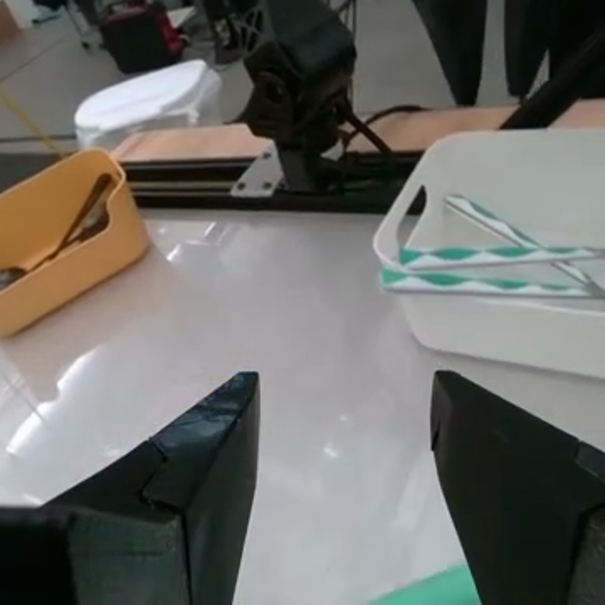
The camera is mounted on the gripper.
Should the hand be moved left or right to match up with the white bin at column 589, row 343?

right

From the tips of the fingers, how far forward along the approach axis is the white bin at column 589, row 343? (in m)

0.165 m

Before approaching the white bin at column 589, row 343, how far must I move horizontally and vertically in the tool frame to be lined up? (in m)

right: 0.146 m; down: 0.060 m

